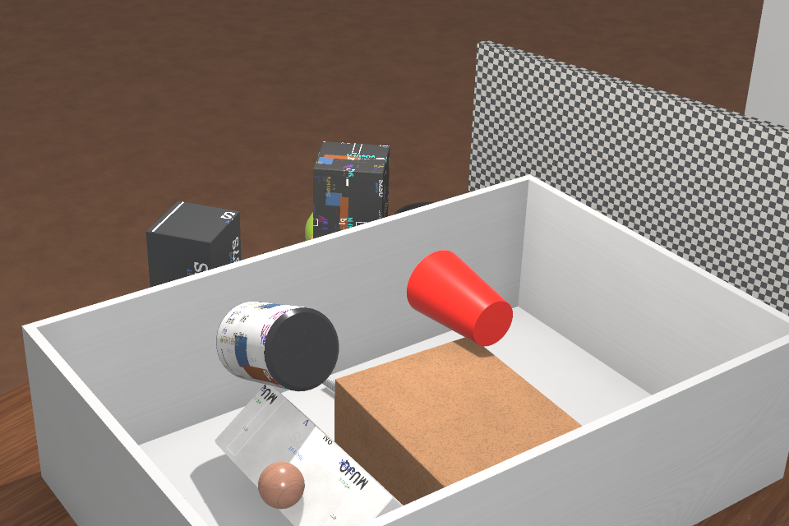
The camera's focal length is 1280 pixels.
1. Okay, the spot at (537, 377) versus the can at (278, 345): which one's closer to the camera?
The can at (278, 345)
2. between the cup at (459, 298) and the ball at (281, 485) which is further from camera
The cup
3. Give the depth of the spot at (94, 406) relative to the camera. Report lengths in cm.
Roughly 104.6 centimeters
